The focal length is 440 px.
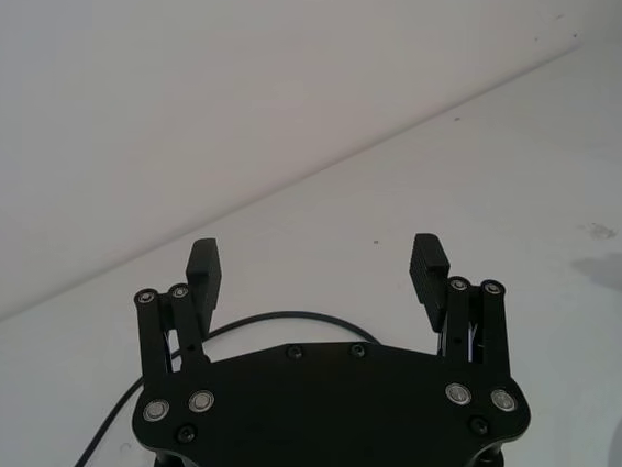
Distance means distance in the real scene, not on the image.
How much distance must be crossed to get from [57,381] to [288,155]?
13.65 inches

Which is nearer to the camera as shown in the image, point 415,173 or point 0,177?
point 0,177

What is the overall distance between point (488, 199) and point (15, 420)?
0.47 m

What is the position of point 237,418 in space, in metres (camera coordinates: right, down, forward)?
(-0.017, 0.042, 0.098)

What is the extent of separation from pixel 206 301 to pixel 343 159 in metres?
0.47

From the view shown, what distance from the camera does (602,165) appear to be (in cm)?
44.4

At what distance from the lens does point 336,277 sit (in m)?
0.40

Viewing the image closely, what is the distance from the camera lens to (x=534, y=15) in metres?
0.65

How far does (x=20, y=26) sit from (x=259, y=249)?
28.9 centimetres

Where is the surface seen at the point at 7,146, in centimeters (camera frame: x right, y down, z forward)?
(-27.9, -8.0, 38.9)

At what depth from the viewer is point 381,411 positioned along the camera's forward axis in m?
0.10

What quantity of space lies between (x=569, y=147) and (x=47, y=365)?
580 millimetres

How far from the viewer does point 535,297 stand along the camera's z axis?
324 mm

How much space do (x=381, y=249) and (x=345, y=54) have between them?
25.6 cm

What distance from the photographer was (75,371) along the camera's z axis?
1.215 feet

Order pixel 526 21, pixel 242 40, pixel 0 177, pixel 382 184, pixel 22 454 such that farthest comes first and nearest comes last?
pixel 526 21, pixel 382 184, pixel 242 40, pixel 0 177, pixel 22 454

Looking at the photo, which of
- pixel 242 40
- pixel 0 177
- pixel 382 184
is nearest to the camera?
pixel 0 177

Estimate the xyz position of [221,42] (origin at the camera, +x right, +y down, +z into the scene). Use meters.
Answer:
(-0.092, -0.196, 0.440)

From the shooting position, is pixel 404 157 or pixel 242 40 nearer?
pixel 242 40

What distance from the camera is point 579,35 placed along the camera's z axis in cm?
72.3

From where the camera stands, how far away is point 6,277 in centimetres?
44.7

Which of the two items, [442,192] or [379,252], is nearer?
[379,252]

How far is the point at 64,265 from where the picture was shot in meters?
0.47
